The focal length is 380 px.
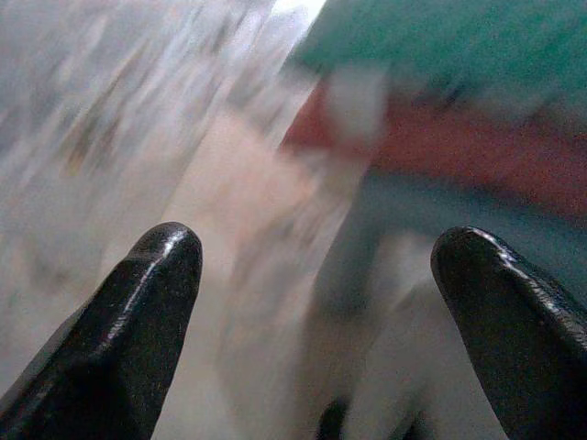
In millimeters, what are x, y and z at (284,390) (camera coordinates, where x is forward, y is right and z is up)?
(560, -17, -253)

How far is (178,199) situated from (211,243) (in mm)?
135

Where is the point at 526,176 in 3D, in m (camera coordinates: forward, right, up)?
(0.325, 0.200, 0.039)

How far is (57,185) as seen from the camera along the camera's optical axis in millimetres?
809

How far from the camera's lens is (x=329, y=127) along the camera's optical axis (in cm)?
34.4

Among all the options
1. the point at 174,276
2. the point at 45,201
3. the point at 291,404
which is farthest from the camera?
the point at 45,201

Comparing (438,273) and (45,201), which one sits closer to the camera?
(438,273)

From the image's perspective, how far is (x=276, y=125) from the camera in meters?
0.88

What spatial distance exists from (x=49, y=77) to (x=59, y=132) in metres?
0.23

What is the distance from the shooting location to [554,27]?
261 mm

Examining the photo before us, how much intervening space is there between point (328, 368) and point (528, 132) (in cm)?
42.8

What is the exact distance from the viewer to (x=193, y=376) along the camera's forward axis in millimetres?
571

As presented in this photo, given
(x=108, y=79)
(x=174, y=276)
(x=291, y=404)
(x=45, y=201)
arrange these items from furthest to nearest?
1. (x=108, y=79)
2. (x=45, y=201)
3. (x=291, y=404)
4. (x=174, y=276)

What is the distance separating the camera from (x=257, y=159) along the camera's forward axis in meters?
0.82

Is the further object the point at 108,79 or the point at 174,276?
the point at 108,79

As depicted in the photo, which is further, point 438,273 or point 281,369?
point 281,369

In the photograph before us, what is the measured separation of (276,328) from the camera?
0.61 m

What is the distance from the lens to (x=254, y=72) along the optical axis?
3.284 feet

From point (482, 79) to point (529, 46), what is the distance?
3.5 centimetres

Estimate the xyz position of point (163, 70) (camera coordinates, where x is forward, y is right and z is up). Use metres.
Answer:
(1.013, -0.360, 0.410)

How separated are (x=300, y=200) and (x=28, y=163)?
0.62 meters

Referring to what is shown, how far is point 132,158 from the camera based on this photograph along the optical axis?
2.737ft

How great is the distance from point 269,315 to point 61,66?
931 millimetres
